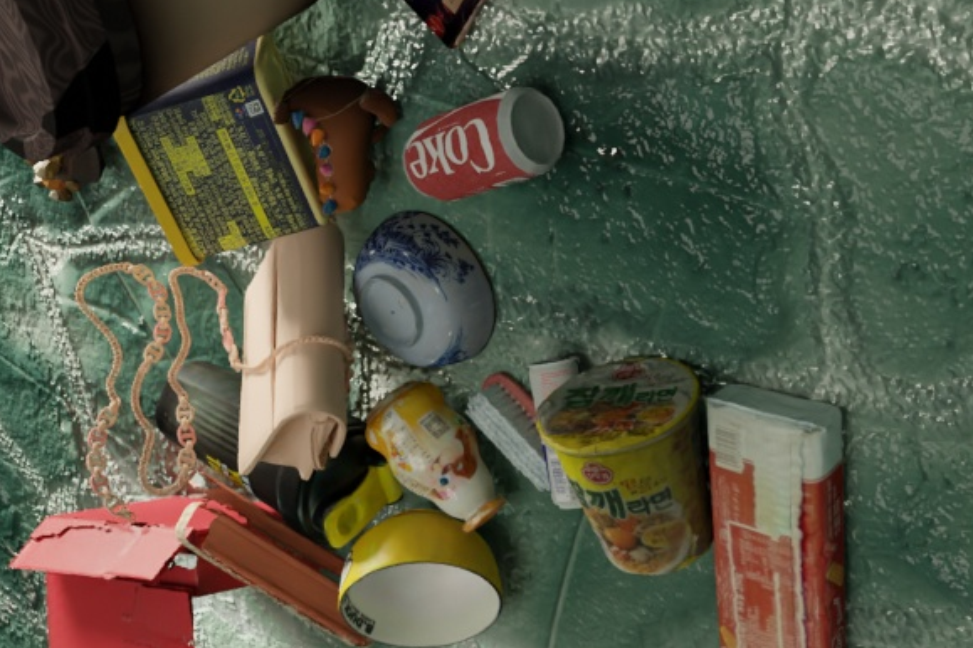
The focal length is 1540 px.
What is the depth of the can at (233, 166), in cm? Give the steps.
Endpoints: (225, 58), (314, 228)
Real span ≈ 12.8 cm
Span in pixels = √((314 - 225)² + (228 - 58)²) = 192 px
Distance = focal length × real span / span in pixels = 1540 × 12.8 / 192 = 102.7 cm
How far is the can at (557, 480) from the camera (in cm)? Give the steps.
Endpoints: (562, 357), (563, 510)
Real span ≈ 9.7 cm
Span in pixels = √((563 - 562)² + (510 - 357)²) = 153 px
Distance = focal length × real span / span in pixels = 1540 × 9.7 / 153 = 97.6 cm
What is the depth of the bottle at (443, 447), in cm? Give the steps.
Endpoints: (386, 396), (489, 520)
Real span ≈ 11.2 cm
Span in pixels = √((489 - 386)² + (520 - 396)²) = 161 px
Distance = focal length × real span / span in pixels = 1540 × 11.2 / 161 = 107.1 cm
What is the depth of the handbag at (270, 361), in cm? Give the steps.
Endpoints: (86, 434), (349, 385)
Real span ≈ 18.0 cm
Span in pixels = √((349 - 86)² + (434 - 385)²) = 268 px
Distance = focal length × real span / span in pixels = 1540 × 18.0 / 268 = 103.4 cm
